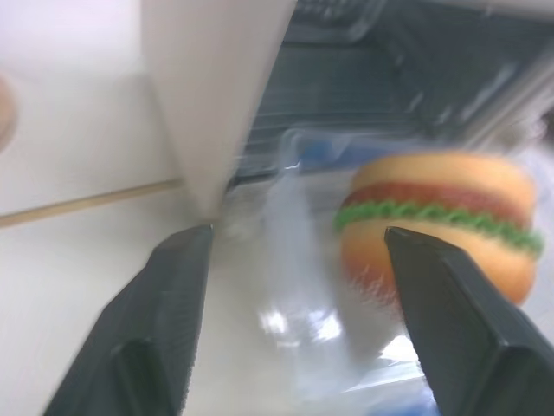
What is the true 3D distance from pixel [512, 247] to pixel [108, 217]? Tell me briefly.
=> About 24.0 centimetres.
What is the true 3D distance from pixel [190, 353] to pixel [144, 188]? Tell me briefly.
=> About 20.3 centimetres.
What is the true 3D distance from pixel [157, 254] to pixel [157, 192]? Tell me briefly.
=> About 18.9 centimetres.
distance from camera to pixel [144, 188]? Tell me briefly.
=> About 25.6 centimetres.
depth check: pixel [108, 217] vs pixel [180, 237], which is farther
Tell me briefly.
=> Pixel [108, 217] lies farther out.
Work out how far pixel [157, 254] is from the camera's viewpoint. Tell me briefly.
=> The depth is 7.9 centimetres.
